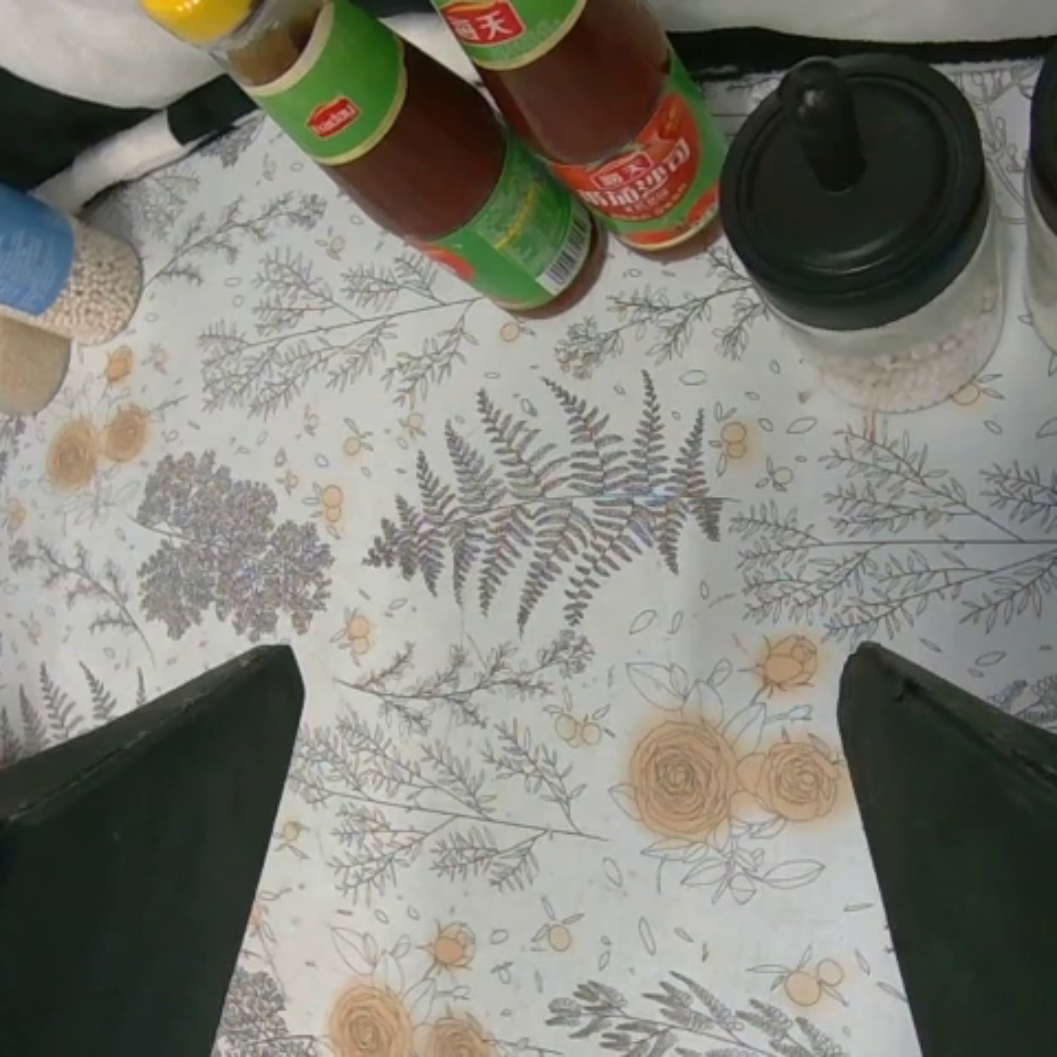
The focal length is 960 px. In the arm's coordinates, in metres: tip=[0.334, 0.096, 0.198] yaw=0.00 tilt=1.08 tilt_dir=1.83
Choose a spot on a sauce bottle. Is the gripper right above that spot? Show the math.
Sauce bottle: at (384, 115)
Where the gripper would land: (821, 667)
Error right in the picture: about -0.084 m
Error up in the picture: about 0.150 m
Picture right, in the arm's axes = (cos(yaw), sin(yaw)) = (cos(0.00), sin(0.00)) = (1.000, 0.000)
Picture up, in the arm's axes = (-sin(yaw), cos(yaw)) = (0.000, 1.000)
Move = error right * picture right + error up * picture up = -0.084 * (1.000, 0.000) + 0.150 * (0.000, 1.000) = (-0.084, 0.150) m
Target = tip + move = (0.334, 0.096) + (-0.084, 0.150) = (0.250, 0.246) m
Length of the move = sqrt((-0.084)^2 + 0.150^2) = 0.172 m
Lined up (within 0.02 m)? 0.172 >= 0.02, so no
